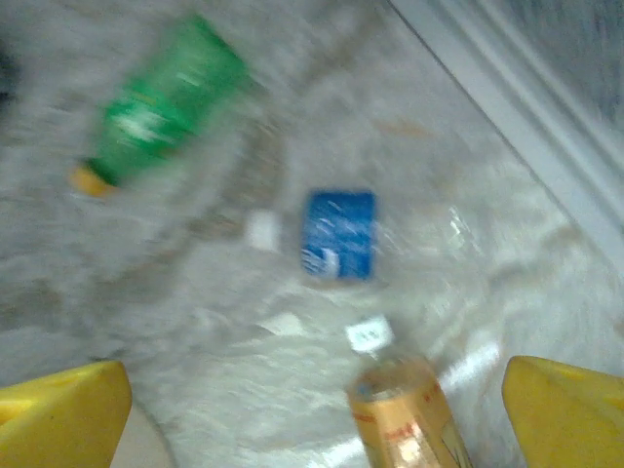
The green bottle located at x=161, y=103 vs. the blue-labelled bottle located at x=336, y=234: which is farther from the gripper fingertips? The green bottle
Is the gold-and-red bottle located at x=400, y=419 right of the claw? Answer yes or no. Yes
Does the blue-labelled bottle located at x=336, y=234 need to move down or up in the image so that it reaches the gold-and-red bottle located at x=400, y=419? Down
